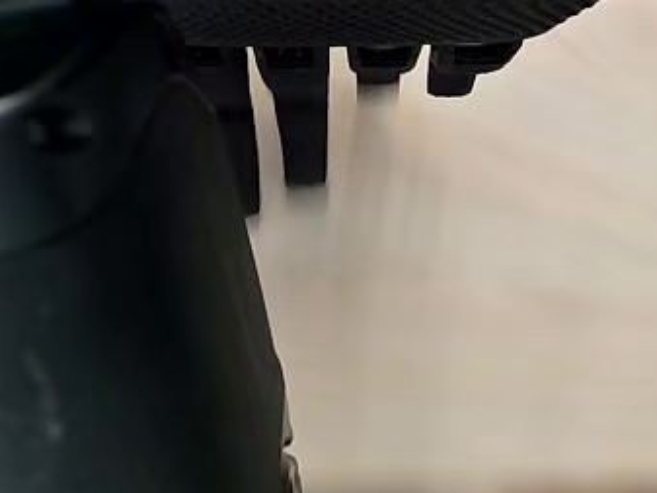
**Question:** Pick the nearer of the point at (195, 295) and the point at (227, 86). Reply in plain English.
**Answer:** Pretty sure it's the point at (195, 295).

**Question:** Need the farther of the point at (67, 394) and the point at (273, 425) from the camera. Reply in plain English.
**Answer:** The point at (273, 425) is further away.

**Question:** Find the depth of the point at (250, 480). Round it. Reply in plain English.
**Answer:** Somewhere near 7 cm.

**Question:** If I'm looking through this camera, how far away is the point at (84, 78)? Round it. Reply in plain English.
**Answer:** Depth: 5 cm.

